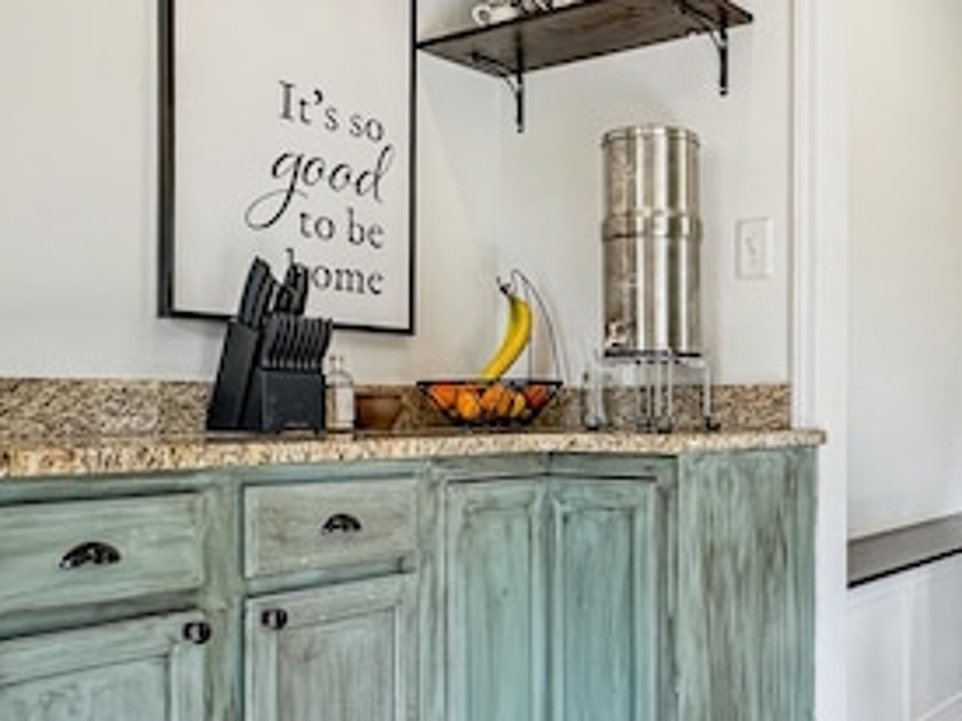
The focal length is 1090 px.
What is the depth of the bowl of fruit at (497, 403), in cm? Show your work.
Edge pixels: (418, 393), (561, 393)
Real span ≈ 31.1 cm
Span in the image = 561 - 418 = 143 px
Distance = focal length · real span / span in the image = 1090 · 31.1 / 143 = 237.1 cm
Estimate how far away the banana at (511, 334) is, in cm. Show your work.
Edge pixels: (513, 282), (492, 381)
Real span ≈ 23.9 cm
Span in the image = √((513 - 492)² + (381 - 282)²) = 101 px
Distance = focal length · real span / span in the image = 1090 · 23.9 / 101 = 257.9 cm
